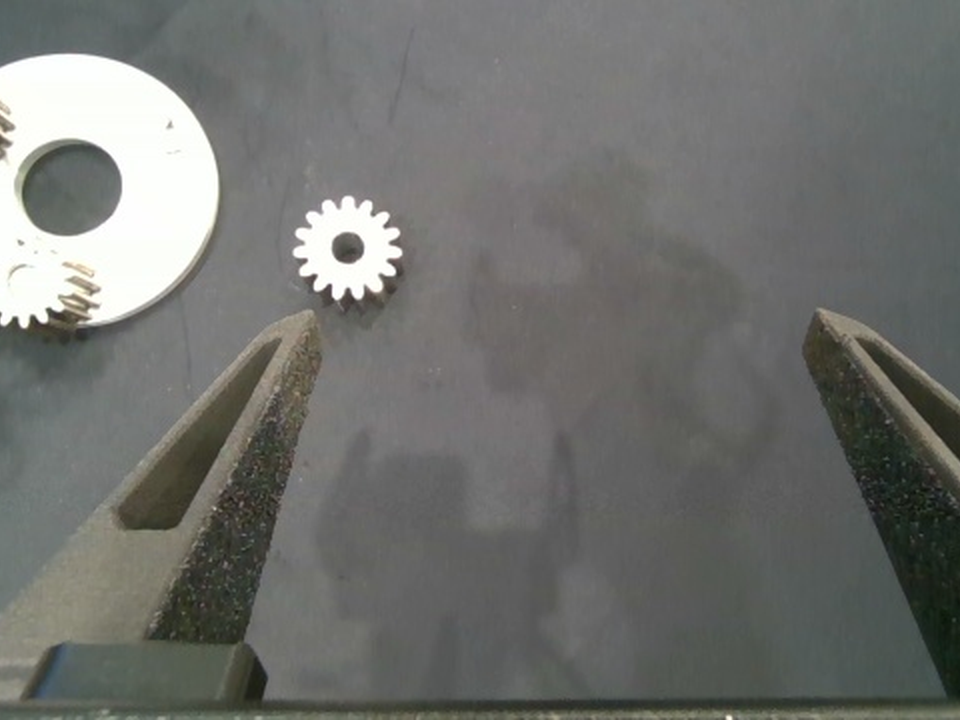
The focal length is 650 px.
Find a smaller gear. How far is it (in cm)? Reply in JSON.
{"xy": [43, 291], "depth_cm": 28.9}
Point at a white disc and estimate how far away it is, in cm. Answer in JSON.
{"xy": [83, 99], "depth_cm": 32.2}
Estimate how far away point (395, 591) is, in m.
0.32
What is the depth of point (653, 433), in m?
0.34
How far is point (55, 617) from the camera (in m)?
0.07
